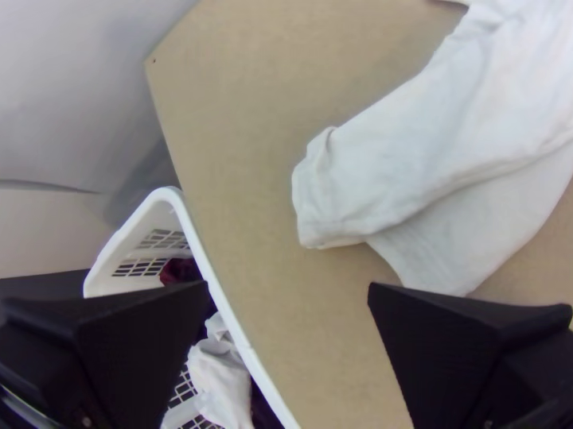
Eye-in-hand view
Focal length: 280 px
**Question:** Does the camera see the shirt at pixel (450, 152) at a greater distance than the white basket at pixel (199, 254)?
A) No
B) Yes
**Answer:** A

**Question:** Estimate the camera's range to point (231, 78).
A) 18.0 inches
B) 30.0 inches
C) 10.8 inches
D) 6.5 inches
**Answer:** C

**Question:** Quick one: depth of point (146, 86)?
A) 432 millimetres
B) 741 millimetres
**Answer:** A

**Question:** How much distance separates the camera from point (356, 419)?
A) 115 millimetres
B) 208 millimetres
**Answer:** B

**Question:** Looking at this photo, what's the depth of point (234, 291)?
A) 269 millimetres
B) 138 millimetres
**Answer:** A

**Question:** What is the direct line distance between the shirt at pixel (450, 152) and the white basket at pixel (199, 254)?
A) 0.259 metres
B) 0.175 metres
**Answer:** A

